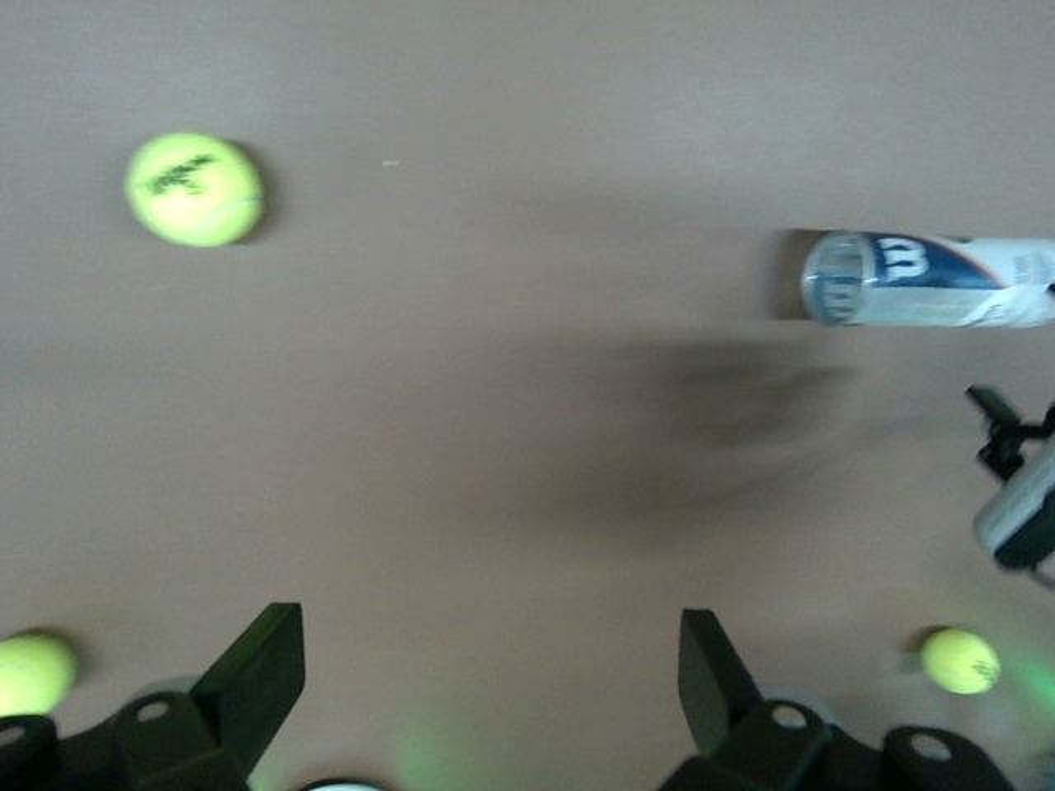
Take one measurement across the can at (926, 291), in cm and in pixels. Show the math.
Real span ≈ 6.7 cm
Edges: (926, 325), (928, 237)
Apparent span = √((928 - 926)² + (325 - 237)²) = 88 px
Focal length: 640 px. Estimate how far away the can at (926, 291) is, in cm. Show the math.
Depth = focal length × real span / apparent span = 640 × 6.7 / 88 = 48.7 cm
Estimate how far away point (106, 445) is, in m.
0.480
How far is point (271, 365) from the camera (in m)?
0.482
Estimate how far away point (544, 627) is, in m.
0.624
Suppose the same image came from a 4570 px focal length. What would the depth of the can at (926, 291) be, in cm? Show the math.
Depth = focal length × real span / apparent span = 4570 × 6.7 / 88 = 347.9 cm
